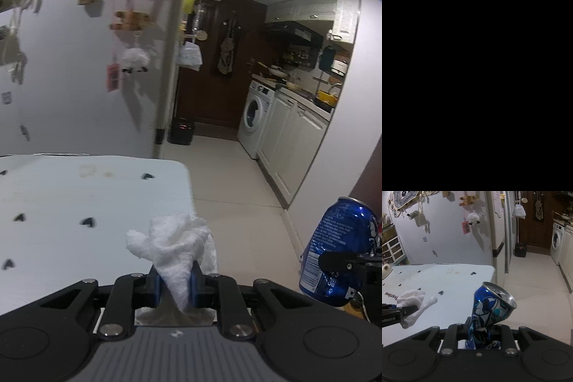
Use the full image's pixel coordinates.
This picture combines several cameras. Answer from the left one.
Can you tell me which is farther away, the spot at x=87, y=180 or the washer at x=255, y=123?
The washer at x=255, y=123, by depth.
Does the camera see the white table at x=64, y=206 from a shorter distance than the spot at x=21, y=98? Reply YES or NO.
YES.
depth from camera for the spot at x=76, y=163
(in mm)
About 523 mm from the camera.
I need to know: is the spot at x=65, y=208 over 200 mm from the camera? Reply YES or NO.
YES.
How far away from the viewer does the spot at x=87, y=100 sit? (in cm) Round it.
That's 72 cm.
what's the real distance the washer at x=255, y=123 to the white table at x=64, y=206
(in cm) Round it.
228 cm or so.
